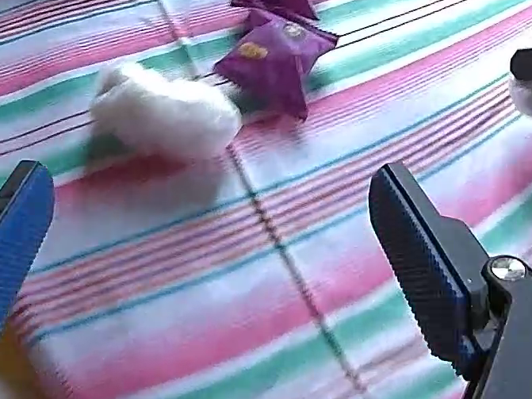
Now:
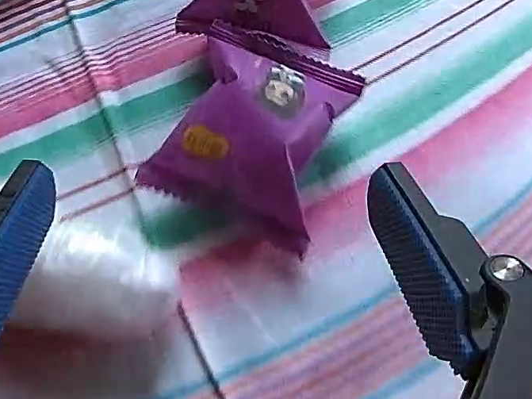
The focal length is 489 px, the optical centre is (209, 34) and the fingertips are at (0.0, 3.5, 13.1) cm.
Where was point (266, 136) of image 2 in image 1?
[287, 49]
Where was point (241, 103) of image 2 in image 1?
[273, 32]
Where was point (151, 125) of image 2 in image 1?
[212, 57]
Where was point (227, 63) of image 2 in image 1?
[262, 18]
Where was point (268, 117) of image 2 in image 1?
[287, 42]
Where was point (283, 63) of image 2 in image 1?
[294, 22]
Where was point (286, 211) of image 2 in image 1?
[296, 95]
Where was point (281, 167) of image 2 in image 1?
[294, 67]
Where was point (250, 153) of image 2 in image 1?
[278, 56]
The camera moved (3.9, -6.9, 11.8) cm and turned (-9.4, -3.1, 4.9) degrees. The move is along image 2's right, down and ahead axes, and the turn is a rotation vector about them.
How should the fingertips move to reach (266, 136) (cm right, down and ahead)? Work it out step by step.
Match in image 1: (287, 49)
Lens distortion: small
Without the rotation = (287, 49) rotated by (9.4, 3.1, -4.9) degrees = (313, -40)
Disparity in y = -40 - 136 = -176 px
Pixels from centre = -40 - 34 = -74 px
Depth = (focal length * move down - pixels from centre * move ahead) / disparity = (489 * (-6.9) - (-74) * 11.8) / (-176) = (-3374.1 - (-873.2)) / (-176) = -2500.9 / (-176) = 14.2 cm
Right of the camera = (x - centre x) * depth / focal length = (266 - 209) * 14.2 / 489 = 1.7 cm
Down from the camera = (y - centre y) * depth / focal length = (136 - 34) * 14.2 / 489 = 3.0 cm
Offset = (right, down, depth) - fingertips = (1.7, 3.0, 14.2) - (0.0, 3.5, 13.1) = (1.7, -0.5, 1.1) cm
Between the fingers? maybe
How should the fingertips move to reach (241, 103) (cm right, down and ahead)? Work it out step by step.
Match in image 1: (273, 32)
Lens distortion: small
Without the rotation = (273, 32) rotated by (9.4, 3.1, -4.9) degrees = (297, -56)
Disparity in y = -56 - 103 = -159 px
Pixels from centre = -56 - 34 = -90 px
Depth = (focal length * move down - pixels from centre * move ahead) / disparity = (489 * (-6.9) - (-90) * 11.8) / (-159) = (-3374.1 - (-1062)) / (-159) = -2312.1 / (-159) = 14.5 cm
Right of the camera = (x - centre x) * depth / focal length = (241 - 209) * 14.5 / 489 = 0.9 cm
Down from the camera = (y - centre y) * depth / focal length = (103 - 34) * 14.5 / 489 = 2.0 cm
Offset = (right, down, depth) - fingertips = (0.9, 2.0, 14.5) - (0.0, 3.5, 13.1) = (0.9, -1.5, 1.4) cm
Between the fingers? no
